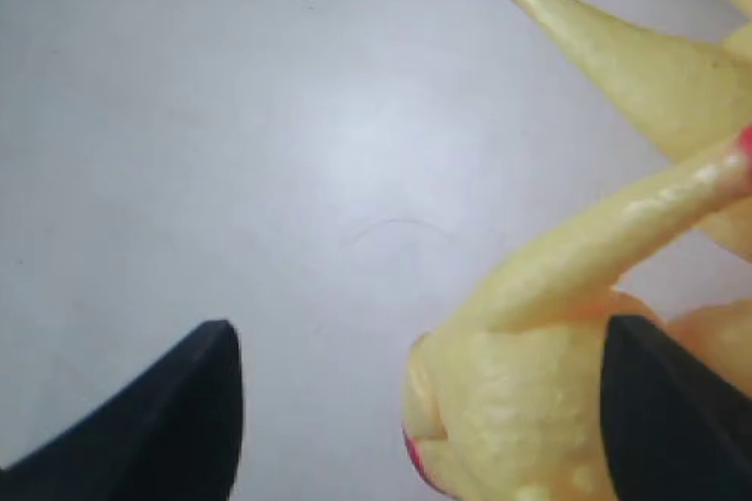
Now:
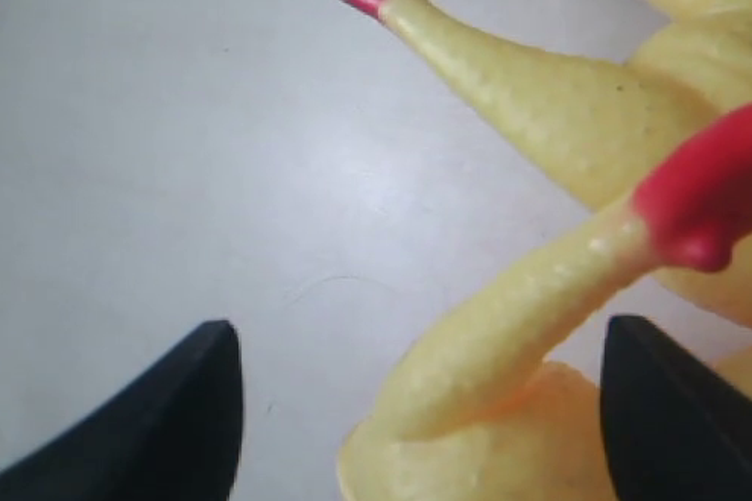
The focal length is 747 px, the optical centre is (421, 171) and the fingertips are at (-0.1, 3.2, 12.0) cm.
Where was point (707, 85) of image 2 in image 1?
out of view
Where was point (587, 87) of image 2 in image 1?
[686, 62]
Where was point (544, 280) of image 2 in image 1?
[648, 202]
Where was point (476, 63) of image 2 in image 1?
[590, 33]
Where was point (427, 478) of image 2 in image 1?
[512, 362]
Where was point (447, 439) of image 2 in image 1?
[532, 333]
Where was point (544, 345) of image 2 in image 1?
[633, 259]
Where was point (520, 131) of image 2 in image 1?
[623, 92]
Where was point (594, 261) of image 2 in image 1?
[697, 188]
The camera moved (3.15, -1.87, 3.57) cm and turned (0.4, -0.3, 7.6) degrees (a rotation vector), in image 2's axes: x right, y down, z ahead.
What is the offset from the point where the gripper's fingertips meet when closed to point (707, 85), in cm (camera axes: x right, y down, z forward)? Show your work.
Same point in image 1: out of view, so can't triangulate
Depth by eye ≈ 16.8 cm
Right of the camera = (x - centre x) * depth / focal length = (707 - 421) * 16.8 / 747 = 6.4 cm
Down from the camera = (y - centre y) * depth / focal length = (85 - 171) * 16.8 / 747 = -1.9 cm
Offset = (right, down, depth) - fingertips = (6.4, -1.9, 16.8) - (-0.1, 3.2, 12.0) = (6.5, -5.1, 4.8) cm
Is that point where the fingertips would close? no
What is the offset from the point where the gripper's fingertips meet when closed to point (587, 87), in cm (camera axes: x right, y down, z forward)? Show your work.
Same point in image 1: (686, 62)
Lens distortion: small
With the camera's turn undone = (686, 62) rotated by (-0.4, 0.3, -7.6) degrees = (674, 33)
Parallax in x = 674 - 587 = 87 px
Pixels from centre = 674 - 421 = 253 px
Depth = (focal length * move right - pixels from centre * move ahead) / parallax = (747 * 3.15 - 253 * 3.57) / 87 = (2353.05 - 903.21) / 87 = 1449.84 / 87 = 16.7 cm
Right of the camera = (x - centre x) * depth / focal length = (587 - 421) * 16.7 / 747 = 3.7 cm
Down from the camera = (y - centre y) * depth / focal length = (87 - 171) * 16.7 / 747 = -1.9 cm
Offset = (right, down, depth) - fingertips = (3.7, -1.9, 16.7) - (-0.1, 3.2, 12.0) = (3.8, -5.1, 4.7) cm
Is that point where the fingertips would close? no
